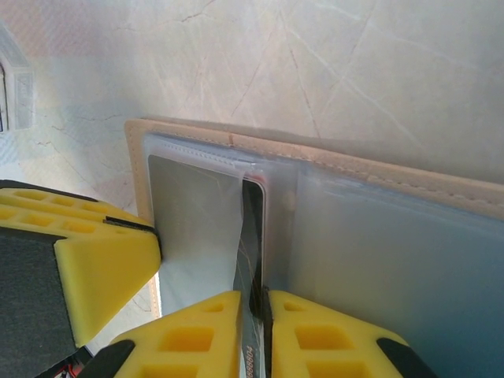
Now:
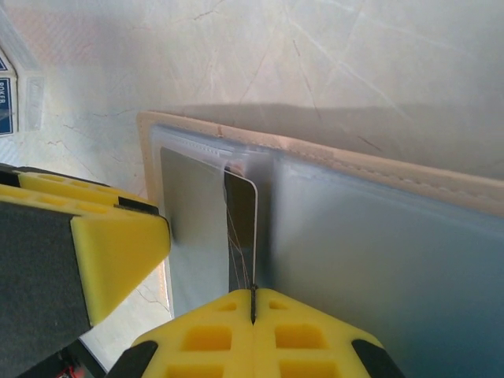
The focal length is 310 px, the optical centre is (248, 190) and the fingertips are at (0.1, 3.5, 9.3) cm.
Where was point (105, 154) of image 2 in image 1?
[94, 159]
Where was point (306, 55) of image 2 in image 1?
[305, 68]
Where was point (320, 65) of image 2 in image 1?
[321, 80]
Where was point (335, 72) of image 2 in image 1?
[338, 88]
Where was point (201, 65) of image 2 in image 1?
[190, 72]
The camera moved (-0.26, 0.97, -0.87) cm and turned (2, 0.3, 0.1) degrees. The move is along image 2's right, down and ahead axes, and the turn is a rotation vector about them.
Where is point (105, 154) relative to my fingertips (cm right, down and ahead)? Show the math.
In image 1: (94, 159)
Lens distortion: small
Corrected for the turn = (94, 159) rotated by (-2, -0.3, -0.1) degrees = (92, 170)
Disparity in y = 170 − 154 = 16 px
Pixels from centre = 170 − 190 = -20 px
Depth = (focal length × move down − pixels from centre × move ahead) / disparity = (310 × 0.97 − (-20) × (-0.87)) / 16 = (300.7 − 17.4) / 16 = 283.3 / 16 = 17.7 cm
Right of the camera = (x − centre x) × depth / focal length = (105 − 248) × 17.7 / 310 = -8.2 cm
Down from the camera = (y − centre y) × depth / focal length = (154 − 190) × 17.7 / 310 = -2.1 cm
Offset = (right, down, depth) − fingertips = (-8.2, -2.1, 17.7) − (0.1, 3.5, 9.3) = (-8.3, -5.6, 8.4) cm
Would the fingertips close on that exact spot? no
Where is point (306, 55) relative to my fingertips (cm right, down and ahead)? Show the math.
In image 1: (305, 68)
Lens distortion: small
Corrected for the turn = (305, 68) rotated by (-2, -0.3, -0.1) degrees = (302, 80)
Disparity in y = 80 − 55 = 25 px
Pixels from centre = 80 − 190 = -110 px
Depth = (focal length × move down − pixels from centre × move ahead) / disparity = (310 × 0.97 − (-110) × (-0.87)) / 25 = (300.7 − 95.7) / 25 = 205 / 25 = 8.2 cm
Right of the camera = (x − centre x) × depth / focal length = (306 − 248) × 8.2 / 310 = 1.5 cm
Down from the camera = (y − centre y) × depth / focal length = (55 − 190) × 8.2 / 310 = -3.6 cm
Offset = (right, down, depth) − fingertips = (1.5, -3.6, 8.2) − (0.1, 3.5, 9.3) = (1.4, -7.1, -1.1) cm
Would the fingertips close on that exact spot? no
